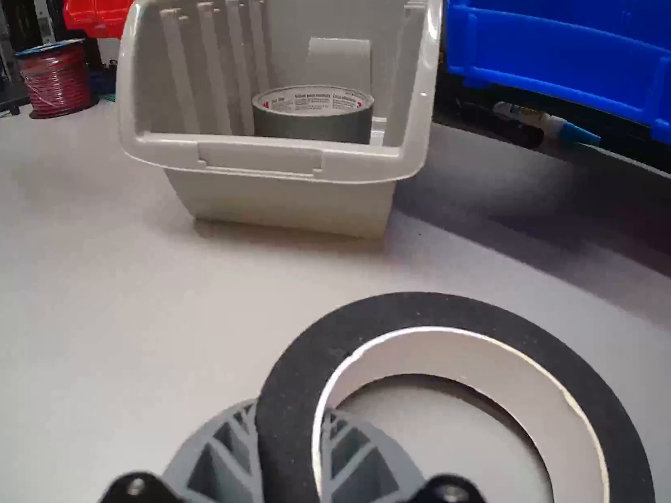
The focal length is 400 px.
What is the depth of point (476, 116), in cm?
38.9
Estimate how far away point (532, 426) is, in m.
0.126
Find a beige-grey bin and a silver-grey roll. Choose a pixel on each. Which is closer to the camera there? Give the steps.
Beige-grey bin: at (267, 161), depth: about 18.4 cm
Silver-grey roll: at (309, 116), depth: about 25.1 cm
Comparison: 18.4 < 25.1
Answer: beige-grey bin
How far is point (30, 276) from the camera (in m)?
0.216
